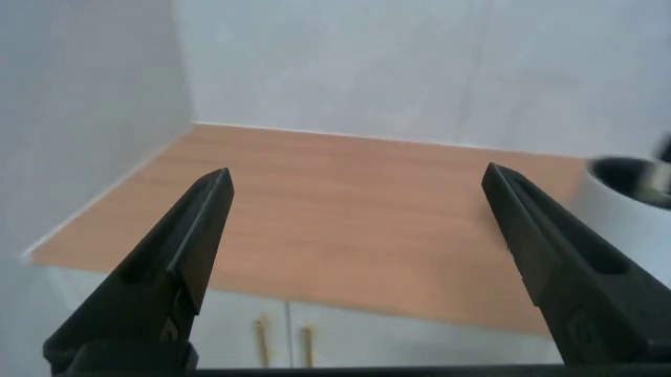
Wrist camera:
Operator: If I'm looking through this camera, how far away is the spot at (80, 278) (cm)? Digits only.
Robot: 53.9
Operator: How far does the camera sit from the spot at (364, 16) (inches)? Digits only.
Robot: 32.5
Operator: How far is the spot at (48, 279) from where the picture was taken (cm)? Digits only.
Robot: 56.0
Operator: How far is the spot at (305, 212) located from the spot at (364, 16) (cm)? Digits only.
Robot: 51.4
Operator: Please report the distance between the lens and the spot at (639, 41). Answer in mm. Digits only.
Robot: 782
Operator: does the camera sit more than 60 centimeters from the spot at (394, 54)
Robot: yep
